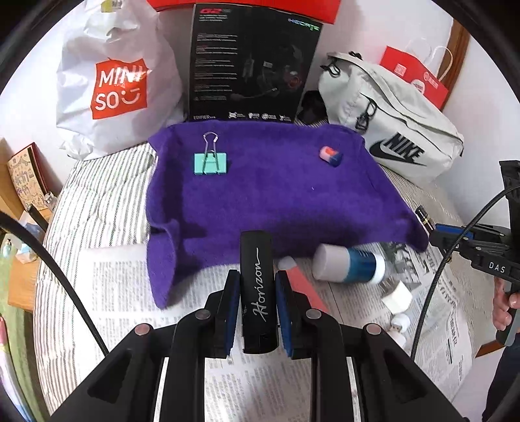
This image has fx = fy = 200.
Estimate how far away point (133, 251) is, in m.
0.179
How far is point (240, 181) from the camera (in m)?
0.250
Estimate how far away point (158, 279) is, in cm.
14.2
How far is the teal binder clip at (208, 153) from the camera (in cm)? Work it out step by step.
Physical span ≈ 4.1 cm
Edge pixels: (194, 153), (226, 153)
Span in the image = 226 − 194 = 32 px
Distance = focal length × physical span / span in the image = 200 × 4.1 / 32 = 25.6 cm
